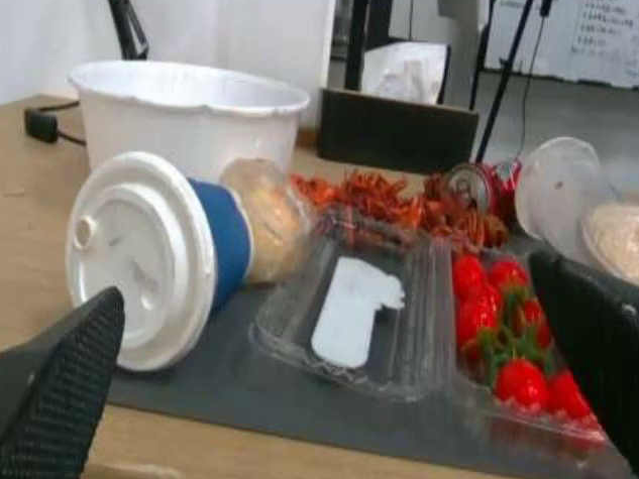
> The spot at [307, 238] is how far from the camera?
roughly 14.5 inches
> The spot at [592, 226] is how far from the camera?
roughly 13.8 inches
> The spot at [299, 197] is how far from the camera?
roughly 14.6 inches
